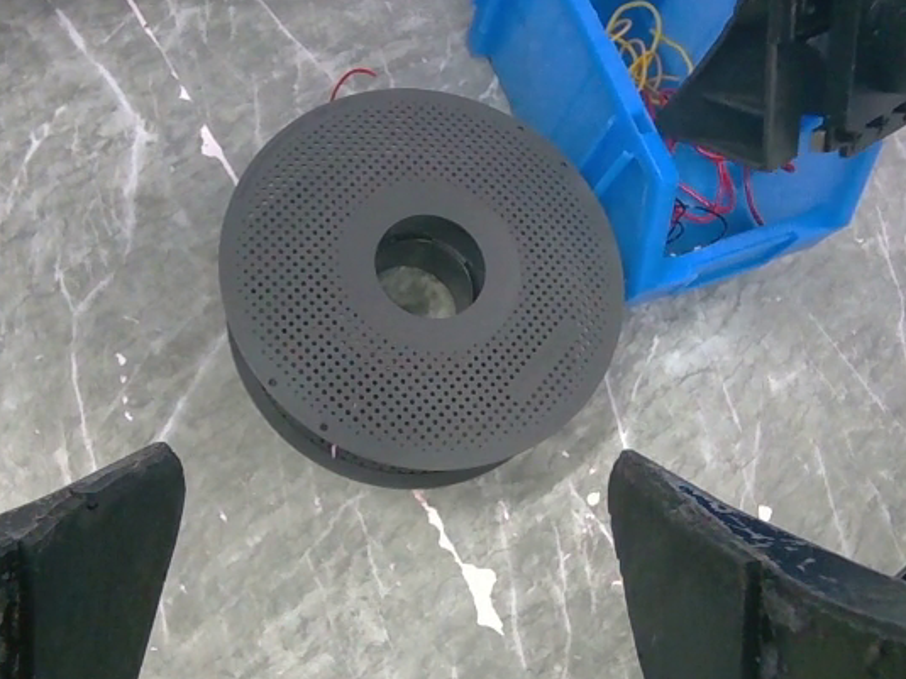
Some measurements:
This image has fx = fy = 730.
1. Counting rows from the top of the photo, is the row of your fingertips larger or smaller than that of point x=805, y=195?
larger
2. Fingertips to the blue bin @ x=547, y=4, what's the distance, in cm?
32.8 cm
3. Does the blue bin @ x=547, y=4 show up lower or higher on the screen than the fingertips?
higher
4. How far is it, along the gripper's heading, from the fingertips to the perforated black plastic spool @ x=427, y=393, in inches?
4.9 in
